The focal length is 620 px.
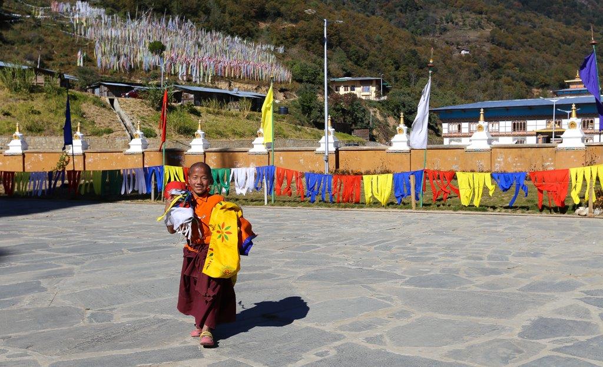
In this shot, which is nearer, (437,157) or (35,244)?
(35,244)

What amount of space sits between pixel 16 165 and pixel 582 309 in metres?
32.7

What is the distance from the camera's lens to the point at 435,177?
1983 centimetres

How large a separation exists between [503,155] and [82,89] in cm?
4467

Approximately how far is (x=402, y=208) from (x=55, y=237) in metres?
10.8

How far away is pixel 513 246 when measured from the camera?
36.9 ft

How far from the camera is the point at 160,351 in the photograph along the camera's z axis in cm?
529

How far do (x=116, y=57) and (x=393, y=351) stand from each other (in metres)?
70.1

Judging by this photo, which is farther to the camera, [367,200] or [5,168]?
[5,168]

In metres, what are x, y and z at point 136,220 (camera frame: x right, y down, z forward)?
(-4.52, 1.00, 17.02)

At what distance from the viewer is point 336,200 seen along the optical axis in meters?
21.8

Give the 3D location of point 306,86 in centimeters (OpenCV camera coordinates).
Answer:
(63, -1231, 7881)

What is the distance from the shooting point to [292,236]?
1294cm

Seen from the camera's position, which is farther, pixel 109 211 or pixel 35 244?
pixel 109 211

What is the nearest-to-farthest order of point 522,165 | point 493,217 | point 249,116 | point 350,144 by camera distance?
point 493,217
point 522,165
point 350,144
point 249,116

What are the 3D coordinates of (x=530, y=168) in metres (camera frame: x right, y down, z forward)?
(9.70, -0.65, 26.36)

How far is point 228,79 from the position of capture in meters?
75.2

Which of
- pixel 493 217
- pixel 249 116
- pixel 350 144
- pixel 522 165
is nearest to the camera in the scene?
pixel 493 217

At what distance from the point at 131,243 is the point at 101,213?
8.24 m

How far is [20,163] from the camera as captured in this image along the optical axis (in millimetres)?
33438

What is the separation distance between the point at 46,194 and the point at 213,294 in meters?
24.0

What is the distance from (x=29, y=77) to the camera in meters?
50.8

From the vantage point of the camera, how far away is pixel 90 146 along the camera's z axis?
42688 millimetres
